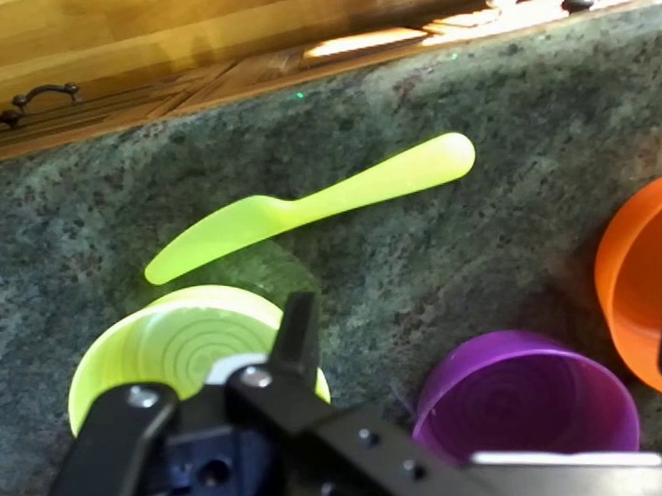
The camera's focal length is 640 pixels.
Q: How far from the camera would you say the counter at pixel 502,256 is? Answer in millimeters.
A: It's about 332mm away.
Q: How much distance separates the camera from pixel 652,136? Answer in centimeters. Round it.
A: 31cm or so.
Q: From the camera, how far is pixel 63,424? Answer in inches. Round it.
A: Its depth is about 14in.
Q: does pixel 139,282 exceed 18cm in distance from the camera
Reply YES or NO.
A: YES
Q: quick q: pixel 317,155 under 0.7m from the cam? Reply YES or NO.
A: YES
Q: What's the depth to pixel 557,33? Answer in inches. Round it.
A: Pixel 557,33 sits about 12in away.
